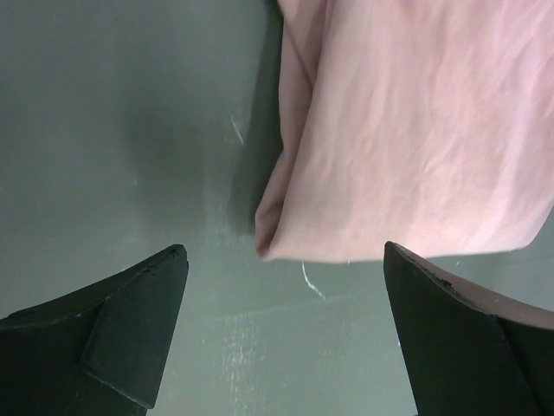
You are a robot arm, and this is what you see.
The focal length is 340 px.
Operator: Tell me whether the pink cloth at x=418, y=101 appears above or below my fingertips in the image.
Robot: The pink cloth at x=418, y=101 appears above the fingertips in the image.
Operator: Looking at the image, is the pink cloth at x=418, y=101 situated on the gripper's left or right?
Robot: Right for the pink cloth at x=418, y=101.
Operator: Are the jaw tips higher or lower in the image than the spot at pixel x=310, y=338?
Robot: In the image, the jaw tips appear higher than the spot at pixel x=310, y=338.
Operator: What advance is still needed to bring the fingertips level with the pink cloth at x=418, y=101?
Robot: 7.6 cm forward.
